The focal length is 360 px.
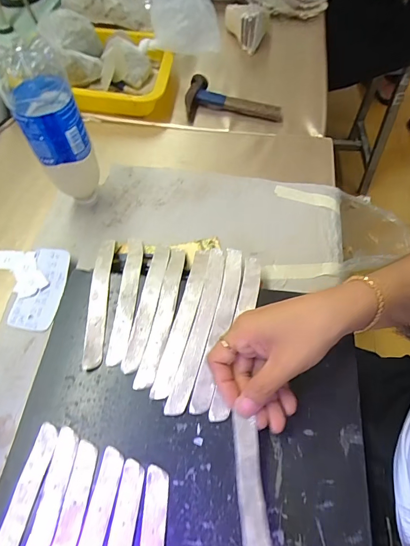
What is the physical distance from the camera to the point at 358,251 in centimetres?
67.4

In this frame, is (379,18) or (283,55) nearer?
(283,55)

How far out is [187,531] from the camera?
27.8 centimetres

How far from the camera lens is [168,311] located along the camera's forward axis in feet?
1.217

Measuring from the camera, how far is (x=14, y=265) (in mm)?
442

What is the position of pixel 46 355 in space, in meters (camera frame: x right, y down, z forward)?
(-0.156, 0.082, 0.351)

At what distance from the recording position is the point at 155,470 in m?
0.298

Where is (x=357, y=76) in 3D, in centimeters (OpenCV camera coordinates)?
(43.0, -55.6, 106.4)

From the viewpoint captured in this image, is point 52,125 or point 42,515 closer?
point 42,515

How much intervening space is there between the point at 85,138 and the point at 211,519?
15.36 inches

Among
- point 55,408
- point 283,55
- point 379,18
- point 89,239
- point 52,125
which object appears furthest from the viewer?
point 379,18

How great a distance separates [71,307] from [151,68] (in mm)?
481

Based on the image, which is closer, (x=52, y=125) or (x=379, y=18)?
(x=52, y=125)

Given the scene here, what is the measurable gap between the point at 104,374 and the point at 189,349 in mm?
85

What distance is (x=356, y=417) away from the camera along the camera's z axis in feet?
1.069

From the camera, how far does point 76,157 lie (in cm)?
41.1

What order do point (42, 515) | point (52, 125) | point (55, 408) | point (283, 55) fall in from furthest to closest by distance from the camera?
point (283, 55), point (52, 125), point (55, 408), point (42, 515)

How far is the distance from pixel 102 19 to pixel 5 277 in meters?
0.574

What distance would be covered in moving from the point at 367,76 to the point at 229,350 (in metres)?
1.116

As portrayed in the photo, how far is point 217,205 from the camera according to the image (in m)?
0.501

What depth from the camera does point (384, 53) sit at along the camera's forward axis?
41.09 inches

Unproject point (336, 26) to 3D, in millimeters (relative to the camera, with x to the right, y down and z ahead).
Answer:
(299, -559, 857)

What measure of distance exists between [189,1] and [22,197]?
1.331 feet
